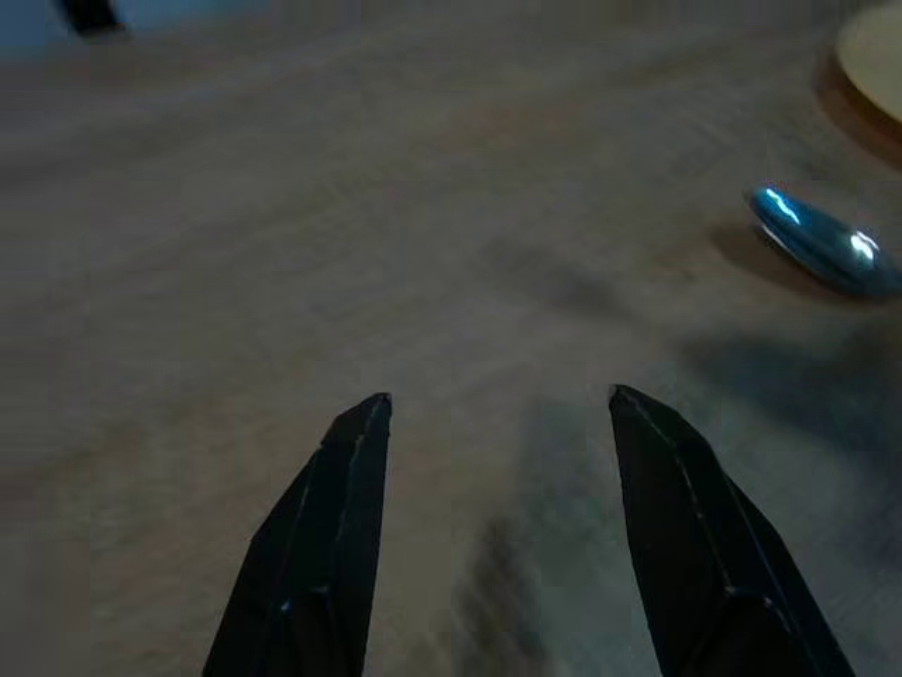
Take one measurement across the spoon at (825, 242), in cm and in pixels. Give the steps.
Physical size ≈ 2.3 cm
Opposite edges: (810, 273), (838, 219)
Size in pixels = √((838 − 810)² + (273 − 219)²) = 61 px
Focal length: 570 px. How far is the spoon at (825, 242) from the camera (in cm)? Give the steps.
Distance from the camera = focal length × physical size / size in pixels = 570 × 2.3 / 61 = 21.5 cm
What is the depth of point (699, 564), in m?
0.072
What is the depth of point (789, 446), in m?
0.183
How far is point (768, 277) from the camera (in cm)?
22.9
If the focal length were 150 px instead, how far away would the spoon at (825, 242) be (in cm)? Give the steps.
Distance from the camera = focal length × physical size / size in pixels = 150 × 2.3 / 61 = 5.7 cm
